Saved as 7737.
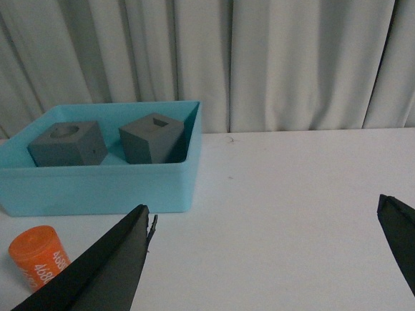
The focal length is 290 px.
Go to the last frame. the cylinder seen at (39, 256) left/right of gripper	Left
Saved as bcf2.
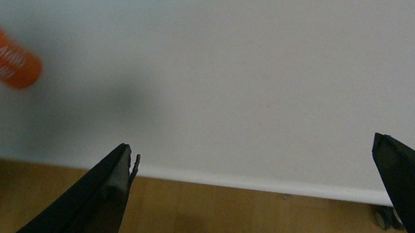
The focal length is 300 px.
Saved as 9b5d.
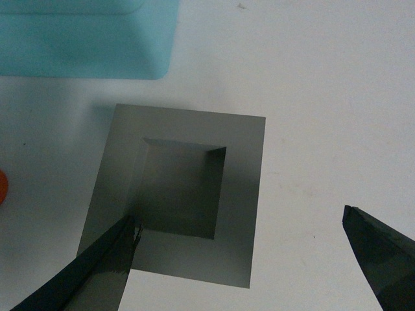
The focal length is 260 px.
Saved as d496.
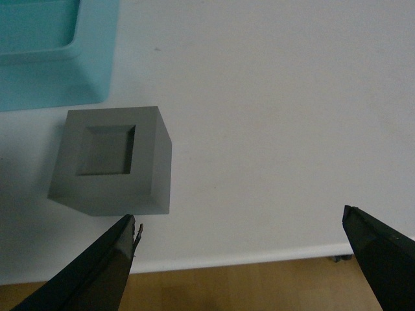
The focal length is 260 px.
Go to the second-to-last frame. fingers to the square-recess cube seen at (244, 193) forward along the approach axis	2.9 cm
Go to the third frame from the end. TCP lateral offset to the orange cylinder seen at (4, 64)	Left by 22.9 cm
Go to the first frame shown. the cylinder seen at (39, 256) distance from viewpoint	31.1 cm
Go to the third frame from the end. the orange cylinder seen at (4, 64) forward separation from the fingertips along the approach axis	20.0 cm
